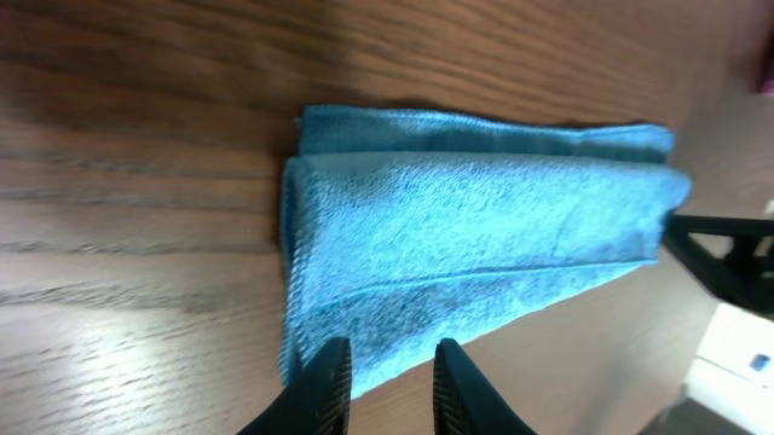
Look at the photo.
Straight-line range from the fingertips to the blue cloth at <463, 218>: ninety-one millimetres.
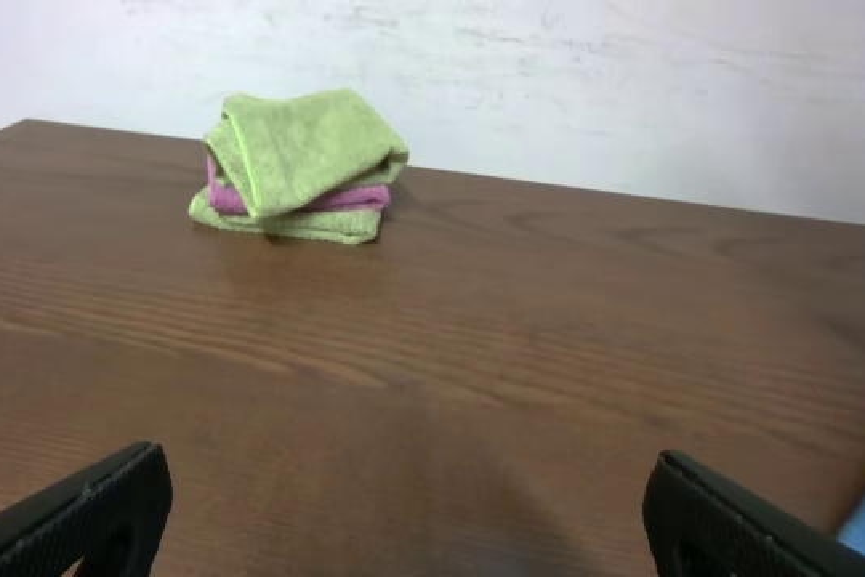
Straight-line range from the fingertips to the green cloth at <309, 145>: three hundred ninety-five millimetres.
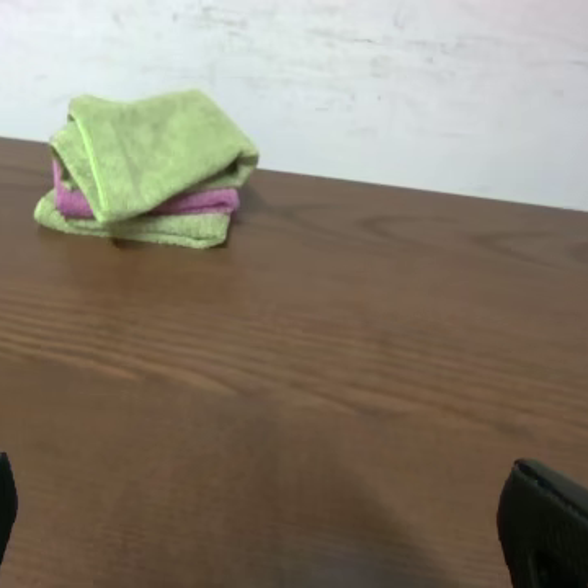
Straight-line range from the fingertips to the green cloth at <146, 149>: three hundred eighty-nine millimetres.
